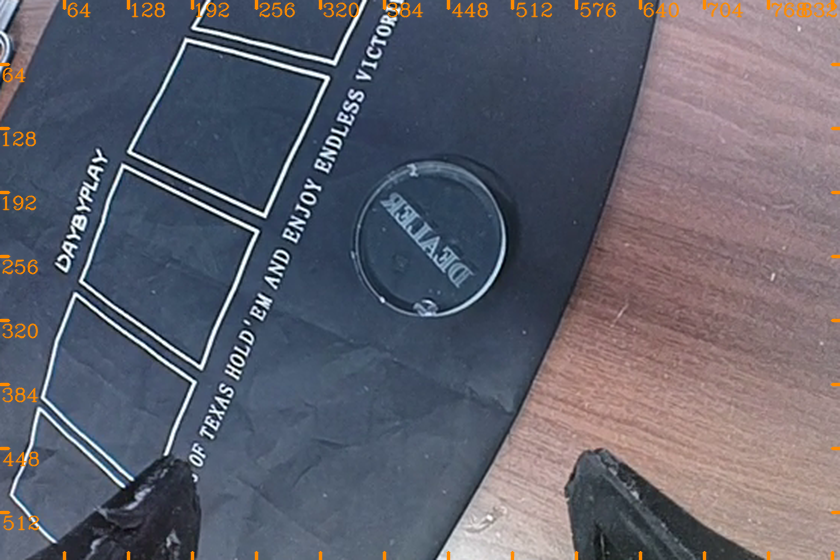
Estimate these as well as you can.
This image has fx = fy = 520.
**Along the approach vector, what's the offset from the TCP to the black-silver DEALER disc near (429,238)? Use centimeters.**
11.4 centimeters

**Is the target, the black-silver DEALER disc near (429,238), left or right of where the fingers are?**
right

